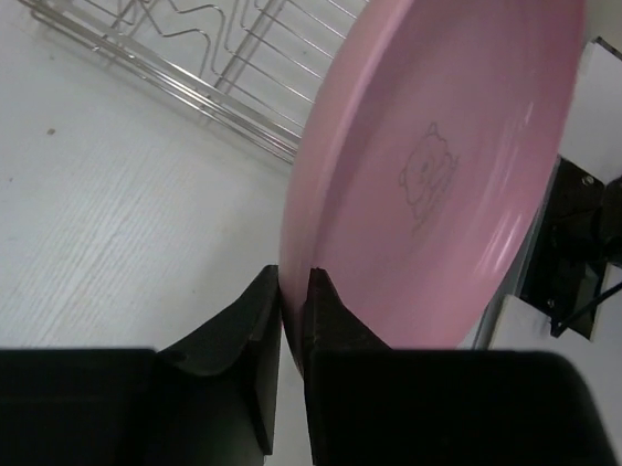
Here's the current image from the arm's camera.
Give me the range from the camera to pixel (x=346, y=207). Reply in plain English.
I'd estimate 0.155 m.
quick check: pixel (x=155, y=102) or pixel (x=410, y=231) closer to cam? Reply in plain English.
Looks like pixel (x=410, y=231).
Quick one: depth of pixel (x=66, y=220)? Reply in plain English.
It's about 0.386 m away.
I want to know how far pixel (x=568, y=293) is from pixel (x=66, y=220). Reply in plain English.
0.555 m or so.
What's the distance to pixel (x=568, y=293) from the camera position? Reply in plain English.
Pixel (x=568, y=293) sits about 0.522 m away.
What's the camera depth reading for pixel (x=254, y=160)? Reply in plain English.
0.444 m.
